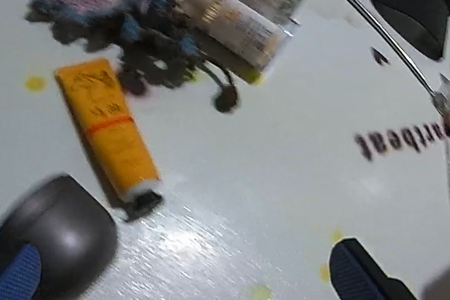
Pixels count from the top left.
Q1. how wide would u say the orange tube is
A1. 1 inch

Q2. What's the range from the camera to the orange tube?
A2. 8 inches

